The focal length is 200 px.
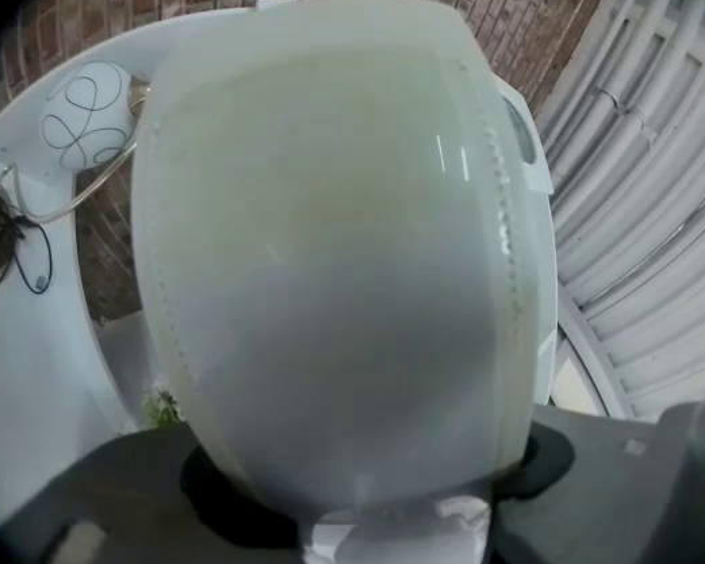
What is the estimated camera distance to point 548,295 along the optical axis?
1.353ft

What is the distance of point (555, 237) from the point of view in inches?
38.94

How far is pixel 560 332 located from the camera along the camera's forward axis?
91.4 centimetres

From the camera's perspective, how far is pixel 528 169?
296mm

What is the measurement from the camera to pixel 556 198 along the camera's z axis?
70.8 centimetres

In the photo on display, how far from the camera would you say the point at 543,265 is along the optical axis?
0.41 m

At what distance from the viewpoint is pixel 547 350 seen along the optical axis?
1.388ft
